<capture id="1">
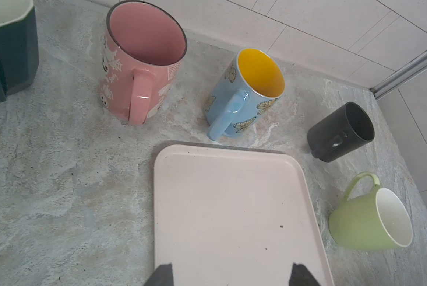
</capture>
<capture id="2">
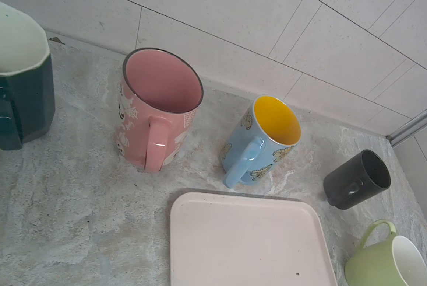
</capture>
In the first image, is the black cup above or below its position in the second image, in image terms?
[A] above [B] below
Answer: A
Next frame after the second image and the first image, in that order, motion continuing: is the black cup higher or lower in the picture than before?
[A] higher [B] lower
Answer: A
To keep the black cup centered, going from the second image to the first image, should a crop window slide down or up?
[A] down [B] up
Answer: B
